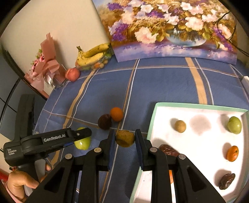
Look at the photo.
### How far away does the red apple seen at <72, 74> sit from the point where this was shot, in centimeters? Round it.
44

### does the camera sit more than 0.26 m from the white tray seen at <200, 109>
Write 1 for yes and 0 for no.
0

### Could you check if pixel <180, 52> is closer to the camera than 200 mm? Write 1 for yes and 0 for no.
0

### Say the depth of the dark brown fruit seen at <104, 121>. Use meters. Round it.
0.22

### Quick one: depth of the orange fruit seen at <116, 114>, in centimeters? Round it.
22

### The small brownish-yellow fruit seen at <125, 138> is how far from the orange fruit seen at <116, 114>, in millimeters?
121

